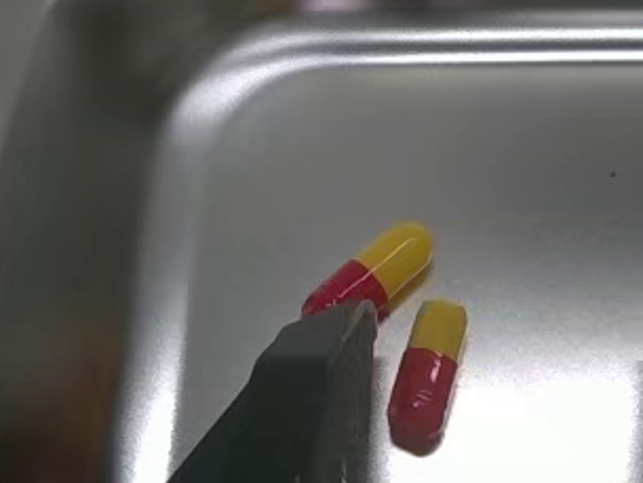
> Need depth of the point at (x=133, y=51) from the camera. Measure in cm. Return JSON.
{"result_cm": 12.9}
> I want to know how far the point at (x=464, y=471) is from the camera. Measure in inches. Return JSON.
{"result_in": 4.0}
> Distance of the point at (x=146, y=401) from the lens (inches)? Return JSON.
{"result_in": 4.4}
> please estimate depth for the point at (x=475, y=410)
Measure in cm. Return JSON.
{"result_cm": 10.7}
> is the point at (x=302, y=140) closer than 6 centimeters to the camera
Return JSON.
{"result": false}
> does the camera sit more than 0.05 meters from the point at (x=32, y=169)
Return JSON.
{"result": true}
